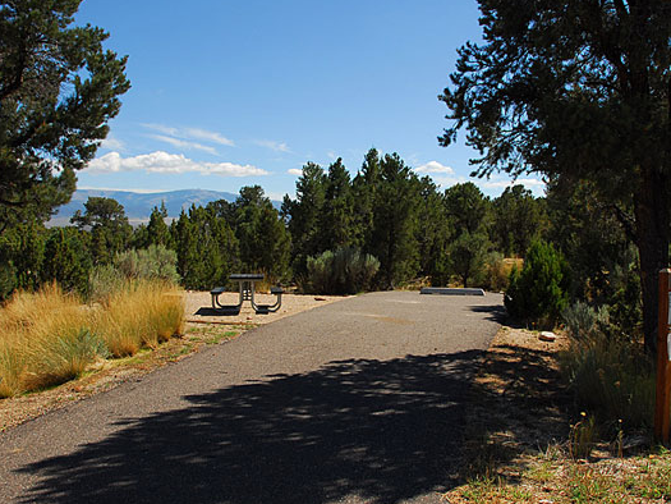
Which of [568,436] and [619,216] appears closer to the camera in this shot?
[568,436]

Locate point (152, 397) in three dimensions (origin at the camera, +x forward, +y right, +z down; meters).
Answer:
(5.80, -1.87, 1.49)

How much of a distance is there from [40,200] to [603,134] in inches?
428

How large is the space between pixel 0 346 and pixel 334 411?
4398 millimetres

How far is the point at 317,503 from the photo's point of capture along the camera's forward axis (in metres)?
3.30

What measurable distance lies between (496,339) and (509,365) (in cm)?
203

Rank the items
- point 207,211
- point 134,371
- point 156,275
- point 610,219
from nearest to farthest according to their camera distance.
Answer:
1. point 134,371
2. point 610,219
3. point 156,275
4. point 207,211

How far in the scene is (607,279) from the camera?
33.5ft

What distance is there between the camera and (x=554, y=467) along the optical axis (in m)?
3.84

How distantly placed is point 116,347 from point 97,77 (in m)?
6.07

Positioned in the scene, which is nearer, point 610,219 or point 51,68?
point 610,219

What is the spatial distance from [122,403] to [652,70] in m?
6.26

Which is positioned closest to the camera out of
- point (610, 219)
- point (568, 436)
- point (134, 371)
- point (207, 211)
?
point (568, 436)

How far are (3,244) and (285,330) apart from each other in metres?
11.5

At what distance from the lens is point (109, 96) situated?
37.9 ft

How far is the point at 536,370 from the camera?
7203 millimetres

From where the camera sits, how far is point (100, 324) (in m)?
8.13

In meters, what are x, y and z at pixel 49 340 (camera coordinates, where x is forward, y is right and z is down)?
(7.01, -3.50, 1.09)

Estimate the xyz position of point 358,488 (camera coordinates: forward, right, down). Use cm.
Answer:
(349, 15, 148)

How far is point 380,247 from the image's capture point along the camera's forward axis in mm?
20121

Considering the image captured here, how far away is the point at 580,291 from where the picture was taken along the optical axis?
442 inches

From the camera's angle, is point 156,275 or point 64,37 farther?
point 156,275

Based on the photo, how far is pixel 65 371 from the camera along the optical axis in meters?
6.69
